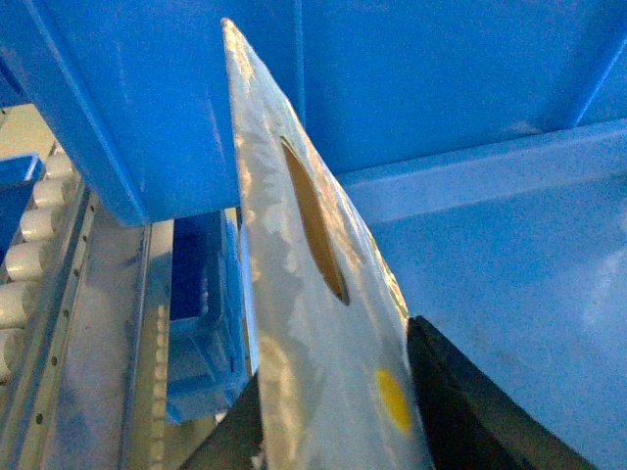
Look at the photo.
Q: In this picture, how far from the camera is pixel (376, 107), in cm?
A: 22.8
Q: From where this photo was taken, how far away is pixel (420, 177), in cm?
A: 26.1
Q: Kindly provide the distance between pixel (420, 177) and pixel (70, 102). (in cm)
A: 19.8
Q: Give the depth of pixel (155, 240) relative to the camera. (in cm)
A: 28.5
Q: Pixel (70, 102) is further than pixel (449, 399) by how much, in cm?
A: 10.0
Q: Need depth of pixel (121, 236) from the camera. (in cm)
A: 24.4
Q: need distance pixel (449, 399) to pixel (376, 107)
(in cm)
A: 18.7
